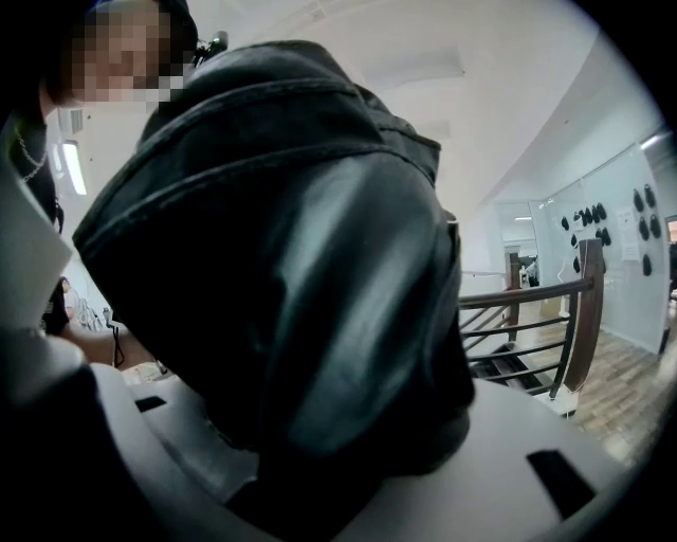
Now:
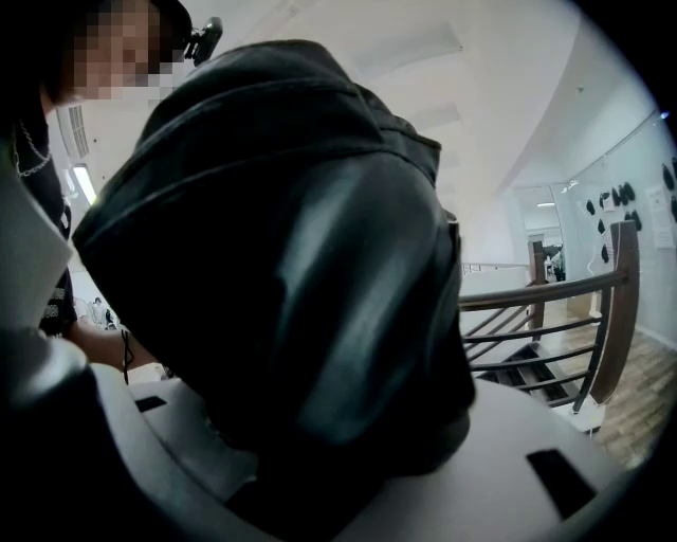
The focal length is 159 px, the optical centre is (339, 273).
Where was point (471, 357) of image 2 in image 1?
hidden
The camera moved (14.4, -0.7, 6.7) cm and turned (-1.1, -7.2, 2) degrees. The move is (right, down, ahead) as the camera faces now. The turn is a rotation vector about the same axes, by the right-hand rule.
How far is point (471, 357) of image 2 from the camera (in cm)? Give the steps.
Same point in image 1: hidden, so can't triangulate
Estimated depth ≈ 160.5 cm
